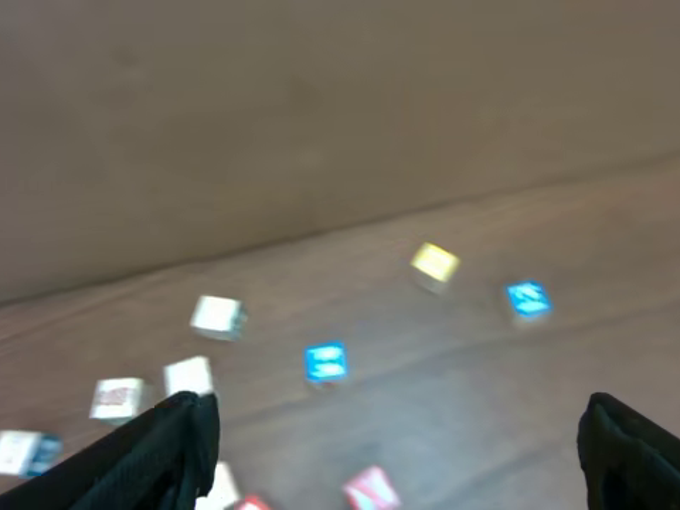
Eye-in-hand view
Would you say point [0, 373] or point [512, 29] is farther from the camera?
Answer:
point [0, 373]
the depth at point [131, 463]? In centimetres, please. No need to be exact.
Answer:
7
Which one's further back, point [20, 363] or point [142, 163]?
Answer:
point [20, 363]
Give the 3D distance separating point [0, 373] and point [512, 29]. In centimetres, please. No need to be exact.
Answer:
52
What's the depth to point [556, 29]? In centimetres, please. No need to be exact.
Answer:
34
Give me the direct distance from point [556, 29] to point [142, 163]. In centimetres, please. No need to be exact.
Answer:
33
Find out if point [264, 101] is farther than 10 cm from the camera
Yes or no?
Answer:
yes
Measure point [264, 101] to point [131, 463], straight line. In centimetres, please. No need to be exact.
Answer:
31
